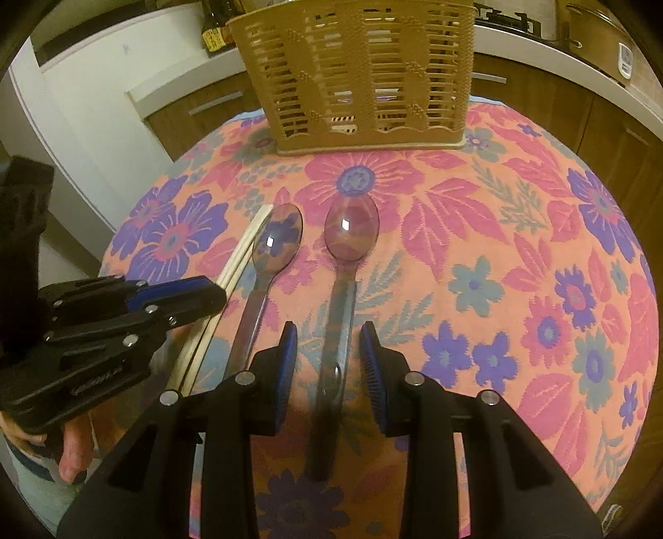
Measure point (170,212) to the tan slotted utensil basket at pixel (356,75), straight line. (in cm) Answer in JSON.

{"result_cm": 22.1}

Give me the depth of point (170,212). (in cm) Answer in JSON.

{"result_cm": 22.6}

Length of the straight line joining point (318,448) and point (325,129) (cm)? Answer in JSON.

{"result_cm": 23.3}

